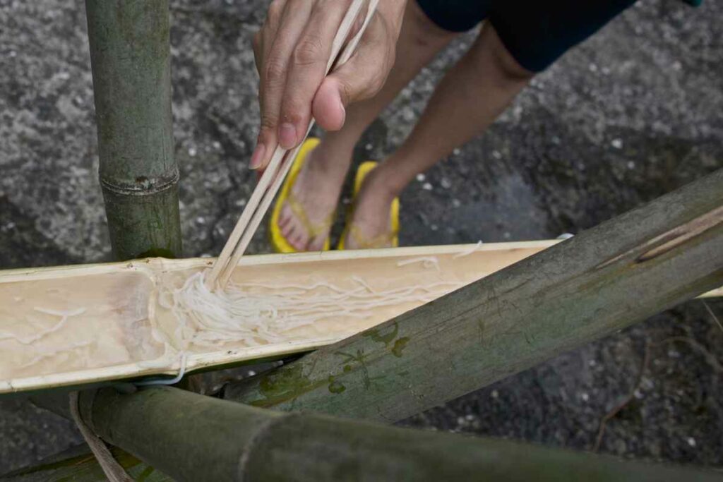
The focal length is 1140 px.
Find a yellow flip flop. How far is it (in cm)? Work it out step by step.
Pixel: (296, 207)
Edges: (291, 251), (303, 142)
Apparent size = √((303 − 291)² + (251 − 142)²) = 110 px
Actual size ≈ 19.0 cm
Depth = focal length × actual size / apparent size = 1140 × 19.0 / 110 = 196.9 cm
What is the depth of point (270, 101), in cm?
128.8
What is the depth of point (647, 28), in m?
2.465
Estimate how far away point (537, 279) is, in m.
1.149
